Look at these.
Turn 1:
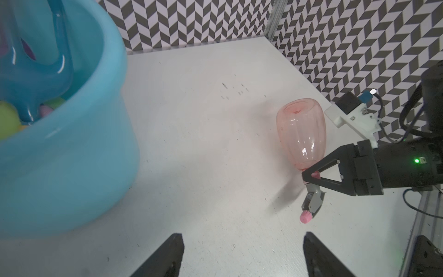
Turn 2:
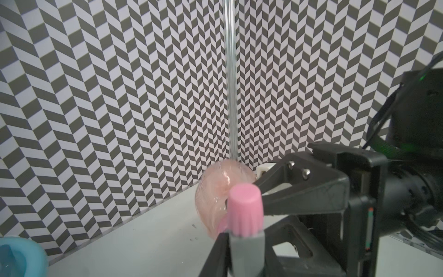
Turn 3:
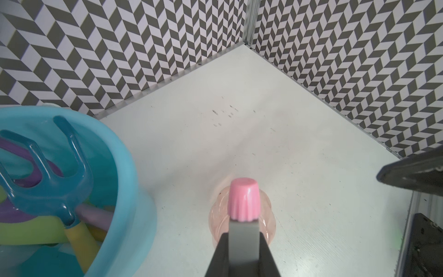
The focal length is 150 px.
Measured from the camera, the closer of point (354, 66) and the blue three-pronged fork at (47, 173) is the blue three-pronged fork at (47, 173).
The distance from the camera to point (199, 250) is 0.285 m.
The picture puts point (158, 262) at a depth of 0.269 m.
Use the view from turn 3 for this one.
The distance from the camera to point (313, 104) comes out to 0.497 m.
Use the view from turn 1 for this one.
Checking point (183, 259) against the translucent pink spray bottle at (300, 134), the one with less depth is point (183, 259).
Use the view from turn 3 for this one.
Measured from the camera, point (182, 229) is 0.296 m away.
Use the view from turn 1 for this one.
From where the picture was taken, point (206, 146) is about 0.315 m away.
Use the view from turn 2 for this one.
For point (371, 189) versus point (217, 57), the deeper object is point (217, 57).
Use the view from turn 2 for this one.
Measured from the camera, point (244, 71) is 0.626 m away.
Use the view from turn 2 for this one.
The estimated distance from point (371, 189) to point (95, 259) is 0.526 m.
